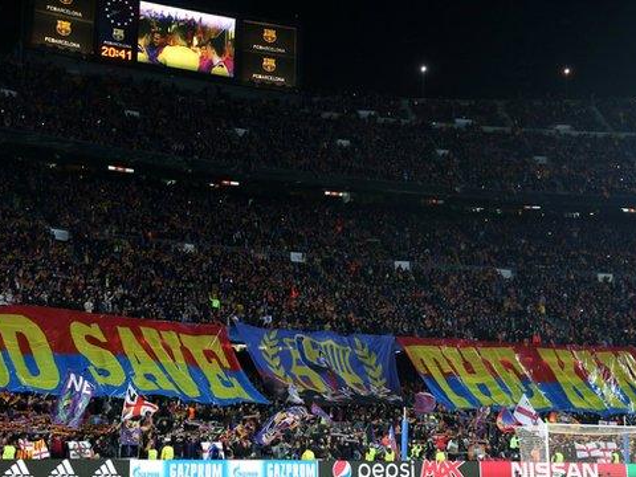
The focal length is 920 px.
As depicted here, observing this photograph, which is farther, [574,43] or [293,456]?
[574,43]

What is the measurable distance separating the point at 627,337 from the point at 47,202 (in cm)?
3212

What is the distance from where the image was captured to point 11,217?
4447 cm

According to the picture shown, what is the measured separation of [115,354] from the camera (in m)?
38.2

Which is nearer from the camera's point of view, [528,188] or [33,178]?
[33,178]

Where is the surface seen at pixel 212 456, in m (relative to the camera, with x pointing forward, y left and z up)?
(29.86, 3.43, -7.09)

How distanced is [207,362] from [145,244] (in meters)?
9.97

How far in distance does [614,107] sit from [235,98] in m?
29.2

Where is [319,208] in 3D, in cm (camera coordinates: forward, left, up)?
(5909, -12, 191)

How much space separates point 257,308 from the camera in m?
44.6

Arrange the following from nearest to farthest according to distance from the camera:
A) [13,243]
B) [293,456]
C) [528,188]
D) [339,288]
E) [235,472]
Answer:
[235,472] → [293,456] → [13,243] → [339,288] → [528,188]

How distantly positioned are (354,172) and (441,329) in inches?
503

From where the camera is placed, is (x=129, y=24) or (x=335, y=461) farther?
(x=129, y=24)

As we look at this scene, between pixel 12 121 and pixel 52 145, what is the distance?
2347 mm

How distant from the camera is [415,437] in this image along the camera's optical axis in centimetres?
3798

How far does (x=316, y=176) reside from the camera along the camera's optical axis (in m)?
54.8

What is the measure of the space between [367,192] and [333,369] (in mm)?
16953

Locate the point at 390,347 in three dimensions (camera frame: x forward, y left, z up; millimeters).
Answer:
(45002, -3517, -5330)

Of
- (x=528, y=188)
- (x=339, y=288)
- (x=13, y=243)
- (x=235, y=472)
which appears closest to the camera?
(x=235, y=472)

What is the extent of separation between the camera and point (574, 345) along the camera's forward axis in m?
49.0

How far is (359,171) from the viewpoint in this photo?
56.8 metres

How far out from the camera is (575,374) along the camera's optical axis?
156ft

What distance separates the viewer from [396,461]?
1061 inches
